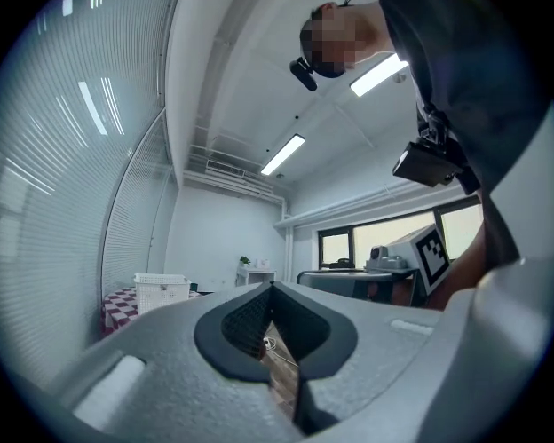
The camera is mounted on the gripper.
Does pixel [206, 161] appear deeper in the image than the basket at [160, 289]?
Yep
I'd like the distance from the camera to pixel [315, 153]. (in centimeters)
284.9 centimeters
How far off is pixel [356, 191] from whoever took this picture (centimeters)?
246.3 centimeters
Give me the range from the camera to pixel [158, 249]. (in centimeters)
186.8 centimeters
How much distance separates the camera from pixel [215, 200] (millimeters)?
3389 millimeters
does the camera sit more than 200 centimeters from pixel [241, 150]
Yep
